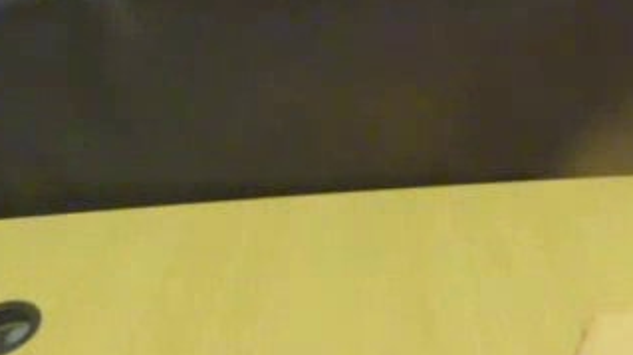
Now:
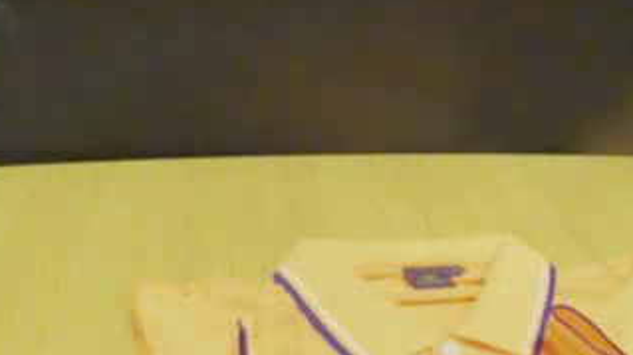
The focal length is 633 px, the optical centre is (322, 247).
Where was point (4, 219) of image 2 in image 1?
[143, 282]
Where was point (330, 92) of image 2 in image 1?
[565, 92]
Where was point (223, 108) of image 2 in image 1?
[427, 117]
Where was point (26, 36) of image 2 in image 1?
[152, 32]
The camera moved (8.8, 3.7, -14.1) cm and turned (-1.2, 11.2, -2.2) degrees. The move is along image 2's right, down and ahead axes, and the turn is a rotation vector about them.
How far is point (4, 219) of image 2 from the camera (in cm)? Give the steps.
In image 1: (143, 282)
Lens distortion: too large to triangulate
Depth ≈ 49.2 cm
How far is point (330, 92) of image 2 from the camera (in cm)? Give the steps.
In image 1: (565, 92)
Lens distortion: too large to triangulate
Depth ≈ 58.8 cm
